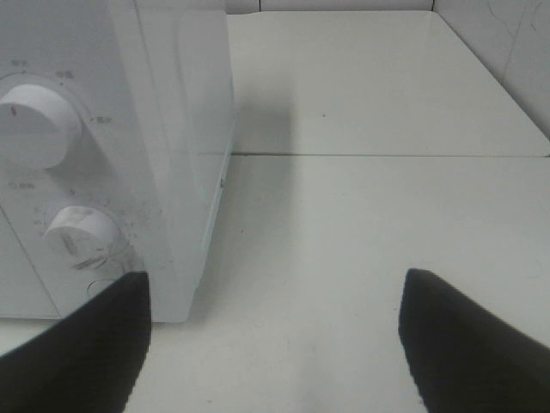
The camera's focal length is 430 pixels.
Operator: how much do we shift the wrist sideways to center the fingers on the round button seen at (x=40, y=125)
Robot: 4.0 in left
